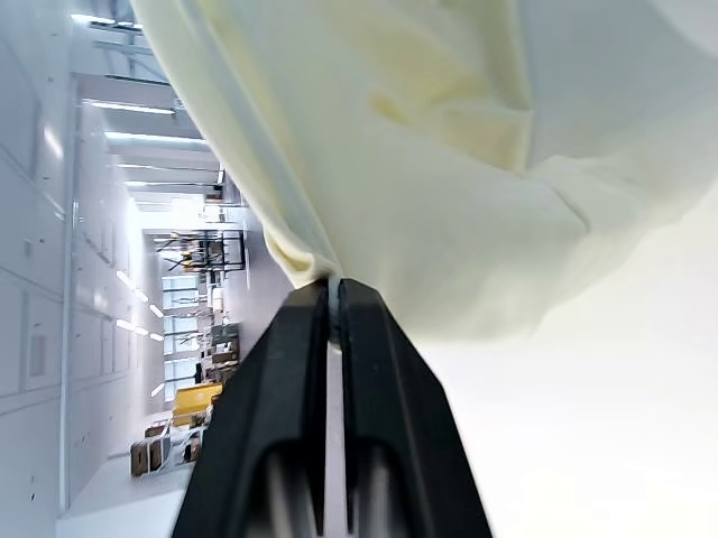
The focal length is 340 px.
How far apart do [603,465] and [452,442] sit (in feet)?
0.897

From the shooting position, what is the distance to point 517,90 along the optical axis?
0.746 ft

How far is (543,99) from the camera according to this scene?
0.225 meters

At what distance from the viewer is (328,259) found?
96 millimetres

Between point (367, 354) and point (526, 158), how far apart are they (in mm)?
210

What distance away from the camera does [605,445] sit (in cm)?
24.6

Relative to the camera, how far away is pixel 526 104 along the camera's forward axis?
22.7cm

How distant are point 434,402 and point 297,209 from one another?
0.064 m

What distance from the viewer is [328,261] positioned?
9.2cm

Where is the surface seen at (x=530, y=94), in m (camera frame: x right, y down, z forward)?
(0.115, -0.126, 0.227)

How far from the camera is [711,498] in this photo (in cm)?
18.8

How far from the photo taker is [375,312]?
0.238ft

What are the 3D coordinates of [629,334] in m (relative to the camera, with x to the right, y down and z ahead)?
(0.181, 0.034, 0.226)

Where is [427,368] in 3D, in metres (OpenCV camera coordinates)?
(0.014, 0.016, 0.065)

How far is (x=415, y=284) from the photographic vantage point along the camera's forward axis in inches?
4.53
